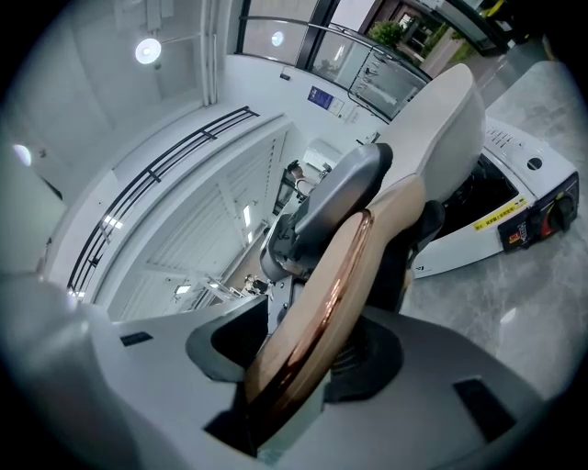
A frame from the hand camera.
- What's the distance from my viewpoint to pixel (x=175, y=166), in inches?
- approx. 66.2 in
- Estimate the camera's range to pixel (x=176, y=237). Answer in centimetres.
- approx. 189.1 cm
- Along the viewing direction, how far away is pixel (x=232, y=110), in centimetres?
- approx. 239.5 cm
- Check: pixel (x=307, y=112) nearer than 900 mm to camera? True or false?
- false
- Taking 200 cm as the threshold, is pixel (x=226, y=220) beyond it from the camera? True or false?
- true
